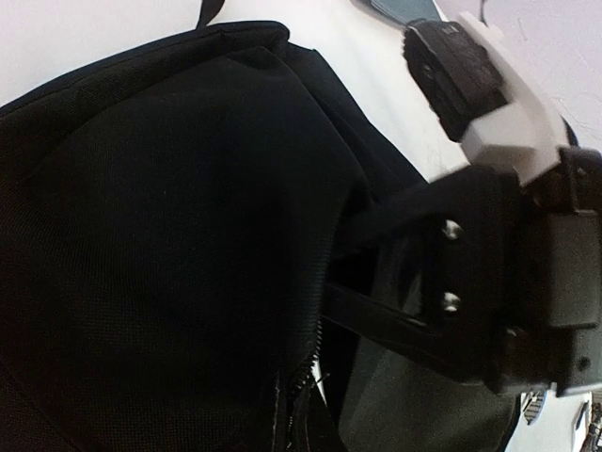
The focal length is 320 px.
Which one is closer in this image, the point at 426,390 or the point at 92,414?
the point at 92,414

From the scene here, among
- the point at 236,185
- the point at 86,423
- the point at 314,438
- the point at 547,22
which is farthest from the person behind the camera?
the point at 547,22

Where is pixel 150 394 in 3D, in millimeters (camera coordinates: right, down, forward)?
(-65, 66, 109)

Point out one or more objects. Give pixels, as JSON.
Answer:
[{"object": "zipper", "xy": [293, 405]}]

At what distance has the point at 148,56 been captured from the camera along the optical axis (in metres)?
0.150

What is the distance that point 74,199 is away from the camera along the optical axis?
0.119 meters

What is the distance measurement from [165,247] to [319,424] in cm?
10.2

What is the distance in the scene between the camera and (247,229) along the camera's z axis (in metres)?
0.149

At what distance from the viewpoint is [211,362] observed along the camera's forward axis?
0.124 m

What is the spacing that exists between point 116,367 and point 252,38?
23.2 centimetres

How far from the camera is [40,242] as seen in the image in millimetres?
106

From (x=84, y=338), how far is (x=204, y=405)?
5.9 centimetres

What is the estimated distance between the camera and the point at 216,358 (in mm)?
126

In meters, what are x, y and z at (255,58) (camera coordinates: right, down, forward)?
(-0.039, -0.131, 0.208)

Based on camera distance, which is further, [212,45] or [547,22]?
[547,22]

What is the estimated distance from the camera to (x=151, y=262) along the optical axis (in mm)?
128

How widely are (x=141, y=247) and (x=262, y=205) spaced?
6.1cm

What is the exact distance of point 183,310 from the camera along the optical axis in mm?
128
